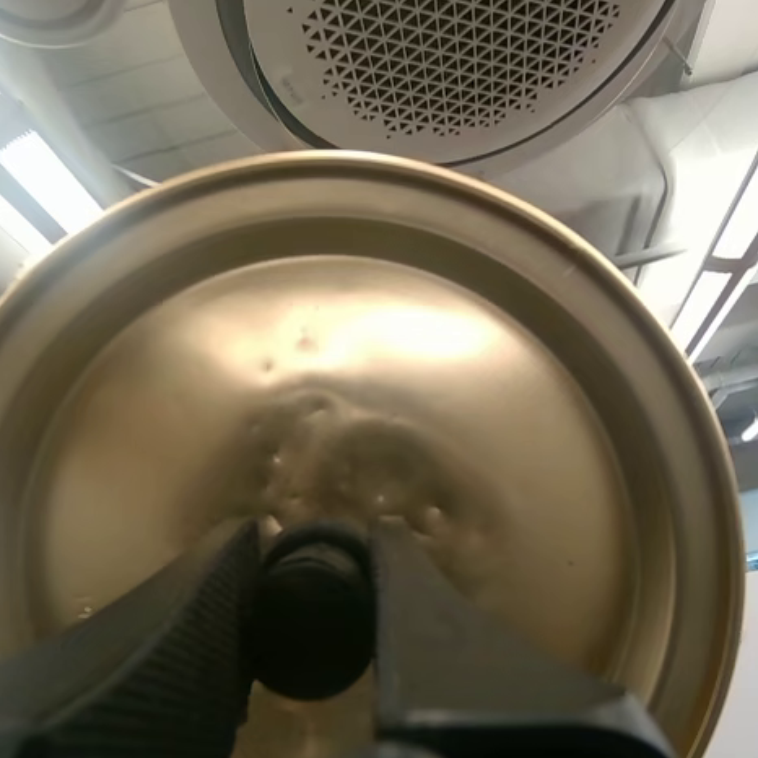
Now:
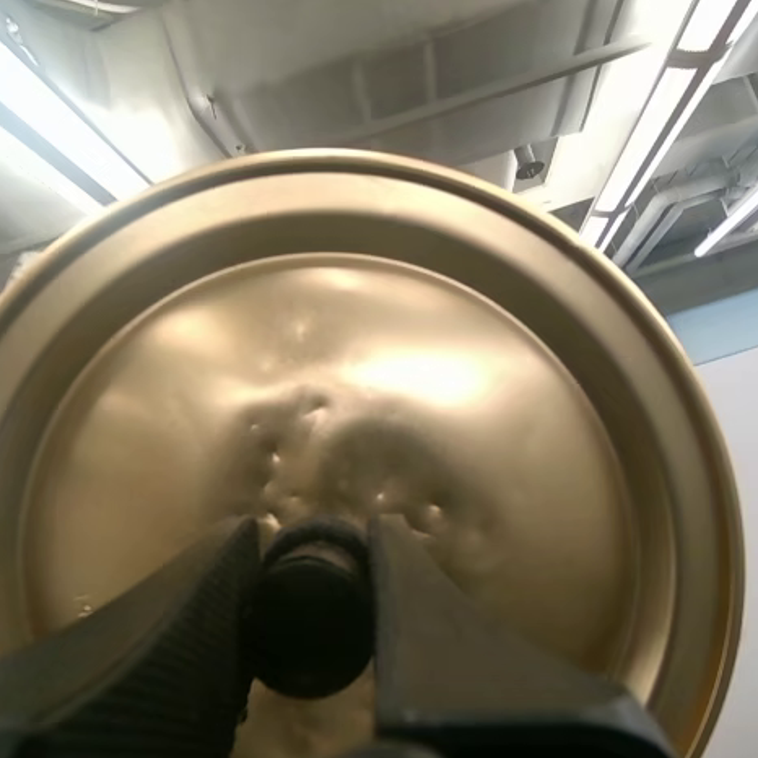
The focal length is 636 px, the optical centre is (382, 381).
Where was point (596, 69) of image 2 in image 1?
[636, 269]
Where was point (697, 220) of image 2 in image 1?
[742, 405]
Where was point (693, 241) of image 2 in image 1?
[740, 425]
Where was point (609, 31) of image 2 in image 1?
[648, 238]
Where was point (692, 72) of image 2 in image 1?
[727, 275]
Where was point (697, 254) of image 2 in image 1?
[744, 438]
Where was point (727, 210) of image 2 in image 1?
out of view
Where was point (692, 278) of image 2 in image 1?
[741, 462]
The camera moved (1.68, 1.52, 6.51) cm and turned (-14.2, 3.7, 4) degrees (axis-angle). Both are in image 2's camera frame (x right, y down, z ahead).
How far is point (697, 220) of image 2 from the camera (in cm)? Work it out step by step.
Same point in image 1: (742, 405)
Lens distortion: small
With the camera's turn undone = (742, 405) rotated by (14.2, -3.7, -4) degrees = (693, 223)
Parallax in x = 693 − 697 = -4 px, too small to triangulate
Depth by eye ≈ 377.4 cm
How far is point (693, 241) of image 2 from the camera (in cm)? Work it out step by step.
Same point in image 1: (740, 425)
Lens distortion: small
With the camera's turn undone = (740, 425) rotated by (14.2, -3.7, -4) degrees = (690, 244)
Parallax in x = 690 − 693 = -3 px, too small to triangulate
Depth by eye ≈ 402.8 cm
